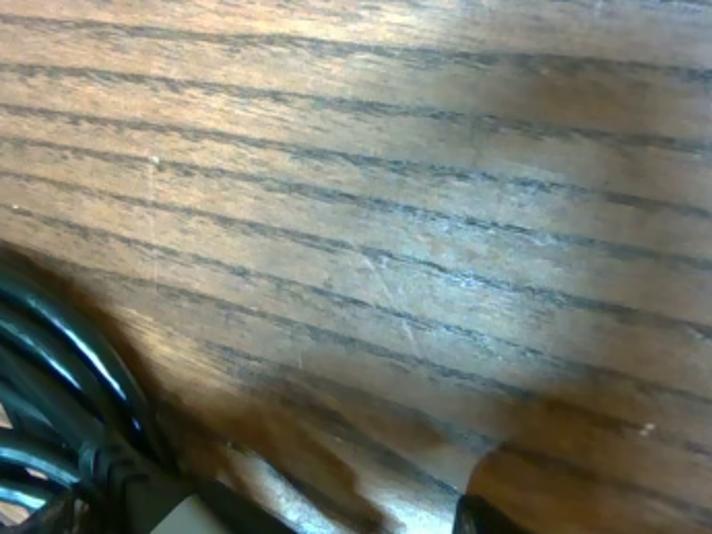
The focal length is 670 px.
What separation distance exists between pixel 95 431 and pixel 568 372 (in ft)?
0.231

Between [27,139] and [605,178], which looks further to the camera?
[27,139]

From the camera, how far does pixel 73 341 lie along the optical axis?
0.108 m

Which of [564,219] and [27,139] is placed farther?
[27,139]

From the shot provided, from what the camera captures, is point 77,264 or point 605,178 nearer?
point 605,178

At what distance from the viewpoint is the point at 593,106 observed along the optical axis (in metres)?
0.087

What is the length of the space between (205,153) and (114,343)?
0.126 ft

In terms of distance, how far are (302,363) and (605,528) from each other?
1.89 inches

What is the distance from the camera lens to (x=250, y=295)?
10.5cm

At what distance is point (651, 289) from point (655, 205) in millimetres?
11

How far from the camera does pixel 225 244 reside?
106 mm

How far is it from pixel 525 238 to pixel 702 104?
0.083ft

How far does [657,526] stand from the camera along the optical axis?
9.1 centimetres

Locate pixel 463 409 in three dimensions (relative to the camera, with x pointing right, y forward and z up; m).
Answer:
(0.015, 0.097, -0.020)

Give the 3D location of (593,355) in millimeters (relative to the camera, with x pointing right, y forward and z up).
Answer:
(31, 91, -12)

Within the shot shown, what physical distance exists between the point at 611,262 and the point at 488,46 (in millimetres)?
32

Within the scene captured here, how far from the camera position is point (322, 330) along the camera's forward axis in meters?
0.102

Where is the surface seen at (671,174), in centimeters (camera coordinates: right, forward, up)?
(3.8, 8.6, 1.1)

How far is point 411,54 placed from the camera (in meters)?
0.093

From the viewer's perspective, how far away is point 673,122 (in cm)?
8.5

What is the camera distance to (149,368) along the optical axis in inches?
4.46
